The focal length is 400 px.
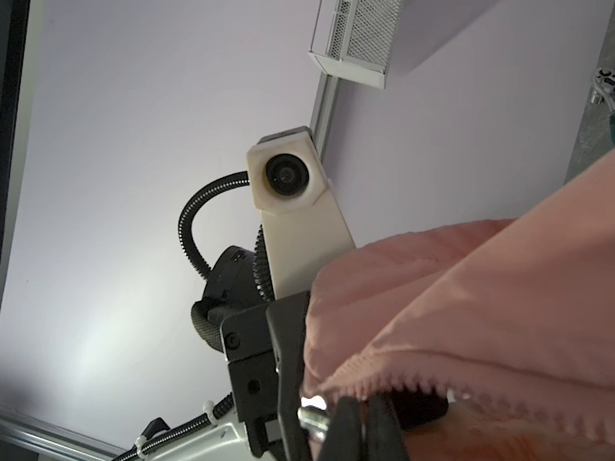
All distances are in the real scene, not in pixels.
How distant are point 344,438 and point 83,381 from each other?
90.2 cm

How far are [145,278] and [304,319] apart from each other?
25.97 inches

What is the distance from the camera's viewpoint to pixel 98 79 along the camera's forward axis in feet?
2.406

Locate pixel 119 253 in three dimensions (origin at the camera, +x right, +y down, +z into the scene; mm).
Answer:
(-328, 32, 781)

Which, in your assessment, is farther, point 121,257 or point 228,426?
point 121,257

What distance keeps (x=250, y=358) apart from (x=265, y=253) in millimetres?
52

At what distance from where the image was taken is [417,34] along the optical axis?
0.593 m

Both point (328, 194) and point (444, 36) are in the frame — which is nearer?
point (328, 194)

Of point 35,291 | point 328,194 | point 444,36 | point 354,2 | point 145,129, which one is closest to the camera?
point 328,194

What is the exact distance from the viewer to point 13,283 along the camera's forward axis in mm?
851

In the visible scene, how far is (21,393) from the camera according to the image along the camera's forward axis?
887 millimetres

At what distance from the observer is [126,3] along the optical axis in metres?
0.695

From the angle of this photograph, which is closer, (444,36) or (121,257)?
(444,36)

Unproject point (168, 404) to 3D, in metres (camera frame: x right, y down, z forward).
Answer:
(-0.243, 0.290, 0.807)

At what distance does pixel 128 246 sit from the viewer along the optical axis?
0.773 metres

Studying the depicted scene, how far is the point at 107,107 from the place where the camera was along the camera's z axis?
73.8 centimetres

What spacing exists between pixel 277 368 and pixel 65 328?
785 mm

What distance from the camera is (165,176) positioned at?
73.2cm

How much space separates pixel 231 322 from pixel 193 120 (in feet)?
1.854

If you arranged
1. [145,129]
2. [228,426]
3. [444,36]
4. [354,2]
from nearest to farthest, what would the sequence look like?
[228,426] → [354,2] → [444,36] → [145,129]

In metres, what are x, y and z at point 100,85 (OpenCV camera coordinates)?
(-0.354, -0.241, 0.734)

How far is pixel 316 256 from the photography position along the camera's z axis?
8.16 inches

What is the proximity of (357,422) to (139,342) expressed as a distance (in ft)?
2.609
